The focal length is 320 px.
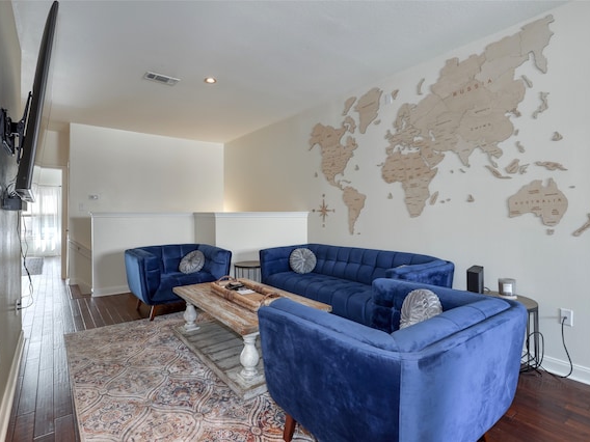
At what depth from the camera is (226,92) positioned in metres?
3.98

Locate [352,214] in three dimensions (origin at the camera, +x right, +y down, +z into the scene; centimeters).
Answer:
(72, -9, 404)

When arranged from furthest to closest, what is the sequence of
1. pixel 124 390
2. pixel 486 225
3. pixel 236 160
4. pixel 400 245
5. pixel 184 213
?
pixel 236 160, pixel 184 213, pixel 400 245, pixel 486 225, pixel 124 390

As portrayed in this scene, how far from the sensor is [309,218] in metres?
4.77

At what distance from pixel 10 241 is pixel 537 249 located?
3852mm

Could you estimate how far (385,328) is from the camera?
209 cm

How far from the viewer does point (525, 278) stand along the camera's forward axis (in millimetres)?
2617

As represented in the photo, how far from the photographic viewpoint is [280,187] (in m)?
5.26

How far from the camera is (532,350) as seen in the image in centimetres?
260

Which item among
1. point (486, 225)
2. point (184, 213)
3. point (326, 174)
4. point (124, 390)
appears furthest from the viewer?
point (184, 213)

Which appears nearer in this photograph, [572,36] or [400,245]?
[572,36]

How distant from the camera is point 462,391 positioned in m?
1.22

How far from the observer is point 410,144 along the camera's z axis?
11.1 ft

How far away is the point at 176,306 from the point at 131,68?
2762 mm

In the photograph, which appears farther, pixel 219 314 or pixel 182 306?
pixel 182 306

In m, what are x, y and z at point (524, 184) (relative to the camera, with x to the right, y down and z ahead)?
(1.83, -0.29, 2.61)

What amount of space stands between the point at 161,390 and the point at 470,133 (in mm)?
3204

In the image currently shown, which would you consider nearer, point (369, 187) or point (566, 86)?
point (566, 86)

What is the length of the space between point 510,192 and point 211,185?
5333 mm

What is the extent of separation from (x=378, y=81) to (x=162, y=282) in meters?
3.34

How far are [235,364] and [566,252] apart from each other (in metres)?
2.58

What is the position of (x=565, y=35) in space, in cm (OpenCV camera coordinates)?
(197, -135, 239)

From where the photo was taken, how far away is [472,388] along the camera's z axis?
126 cm
